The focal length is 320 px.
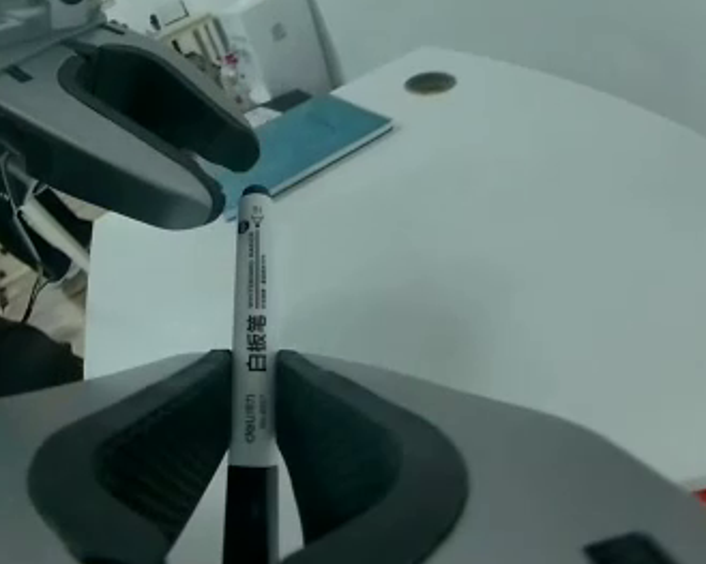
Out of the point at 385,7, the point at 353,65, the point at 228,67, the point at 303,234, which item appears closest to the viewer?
the point at 303,234

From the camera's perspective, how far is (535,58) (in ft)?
1.716

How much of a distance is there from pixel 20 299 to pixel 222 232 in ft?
7.027

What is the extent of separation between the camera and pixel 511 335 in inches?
8.14

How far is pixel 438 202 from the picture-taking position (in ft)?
0.897

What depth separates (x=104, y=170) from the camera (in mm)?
81

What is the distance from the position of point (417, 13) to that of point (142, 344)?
0.897 meters

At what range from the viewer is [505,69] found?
14.93 inches

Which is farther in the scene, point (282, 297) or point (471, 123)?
point (471, 123)

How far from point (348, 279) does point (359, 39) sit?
101.7 cm

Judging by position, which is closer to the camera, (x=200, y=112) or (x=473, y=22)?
(x=200, y=112)

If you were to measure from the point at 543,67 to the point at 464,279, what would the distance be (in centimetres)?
56.2

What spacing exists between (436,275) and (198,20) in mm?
2912

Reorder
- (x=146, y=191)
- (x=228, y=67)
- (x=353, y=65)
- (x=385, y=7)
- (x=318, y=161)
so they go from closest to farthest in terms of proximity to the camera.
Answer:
(x=146, y=191) < (x=318, y=161) < (x=385, y=7) < (x=353, y=65) < (x=228, y=67)

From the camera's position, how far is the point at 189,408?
0.081 metres

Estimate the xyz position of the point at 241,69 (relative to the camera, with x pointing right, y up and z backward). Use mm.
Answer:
(-452, 926, -1159)

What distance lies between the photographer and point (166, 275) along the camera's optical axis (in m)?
0.273

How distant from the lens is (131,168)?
86 mm

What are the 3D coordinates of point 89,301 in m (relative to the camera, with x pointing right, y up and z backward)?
(-0.262, -0.036, -0.267)

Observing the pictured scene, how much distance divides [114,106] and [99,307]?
0.225 m

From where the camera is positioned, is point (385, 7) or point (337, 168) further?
point (385, 7)

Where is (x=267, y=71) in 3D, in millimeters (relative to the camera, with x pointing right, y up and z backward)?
(-291, 790, -1027)

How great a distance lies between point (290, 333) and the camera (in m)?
0.229
